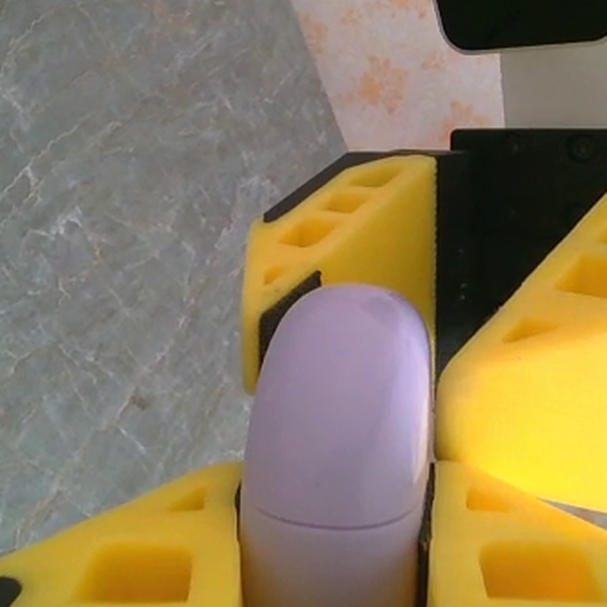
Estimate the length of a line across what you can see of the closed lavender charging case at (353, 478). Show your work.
Physical size ≈ 2.0 cm
Edges: (243, 468), (428, 486)
Size in the image = √((428 − 243)² + (486 − 468)²) = 186 px
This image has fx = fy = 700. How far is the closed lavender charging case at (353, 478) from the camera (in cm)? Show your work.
Distance = focal length × physical size / size in the image = 700 × 2.0 / 186 = 7.5 cm
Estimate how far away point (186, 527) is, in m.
0.073
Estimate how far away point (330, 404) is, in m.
0.069
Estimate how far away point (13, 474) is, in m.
0.297
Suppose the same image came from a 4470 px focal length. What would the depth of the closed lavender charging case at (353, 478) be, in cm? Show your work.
Distance = focal length × physical size / size in the image = 4470 × 2.0 / 186 = 48.1 cm
